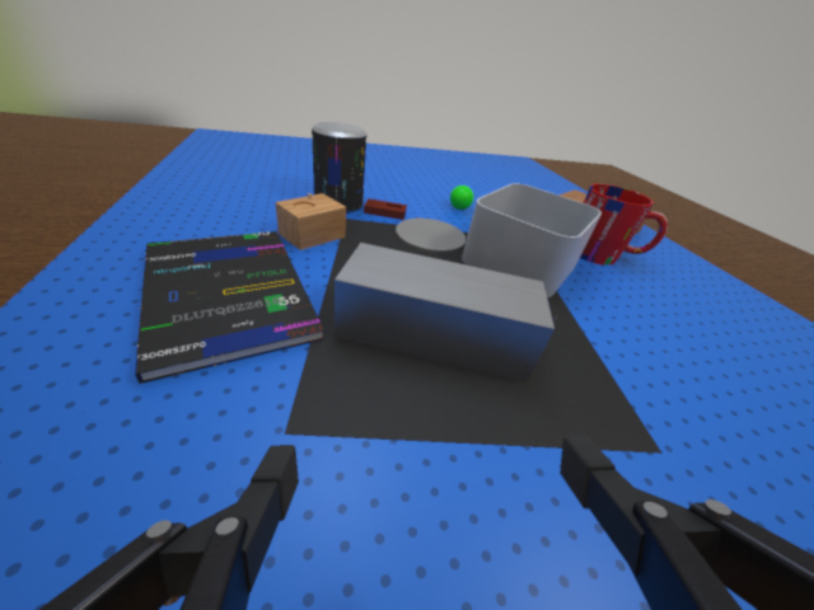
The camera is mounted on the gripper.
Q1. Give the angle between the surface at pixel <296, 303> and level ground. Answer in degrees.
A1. 0

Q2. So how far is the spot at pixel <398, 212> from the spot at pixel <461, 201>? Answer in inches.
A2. 4.5

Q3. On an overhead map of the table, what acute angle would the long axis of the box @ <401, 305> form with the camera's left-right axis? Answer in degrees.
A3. 11

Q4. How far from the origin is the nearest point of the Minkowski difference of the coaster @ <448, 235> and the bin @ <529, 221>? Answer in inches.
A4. 0.5

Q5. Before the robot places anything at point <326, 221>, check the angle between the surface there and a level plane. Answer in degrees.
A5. 90

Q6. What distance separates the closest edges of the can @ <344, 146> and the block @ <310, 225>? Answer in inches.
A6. 1.4

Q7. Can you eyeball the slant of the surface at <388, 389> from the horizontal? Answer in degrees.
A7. 0

